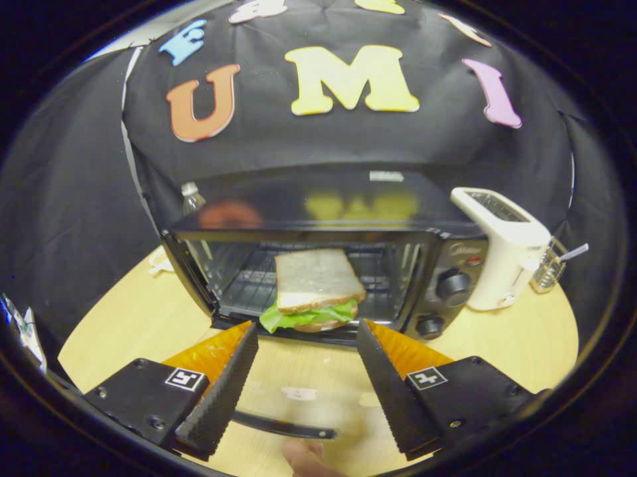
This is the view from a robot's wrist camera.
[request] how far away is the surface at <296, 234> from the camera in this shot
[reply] It's 177 millimeters away.
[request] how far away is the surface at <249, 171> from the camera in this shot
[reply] It's 608 millimeters away.
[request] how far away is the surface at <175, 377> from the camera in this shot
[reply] It's 52 millimeters away.
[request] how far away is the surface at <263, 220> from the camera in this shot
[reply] It's 202 millimeters away.
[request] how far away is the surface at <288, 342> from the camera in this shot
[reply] It's 266 millimeters away.
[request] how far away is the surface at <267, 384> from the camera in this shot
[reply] It's 203 millimeters away.
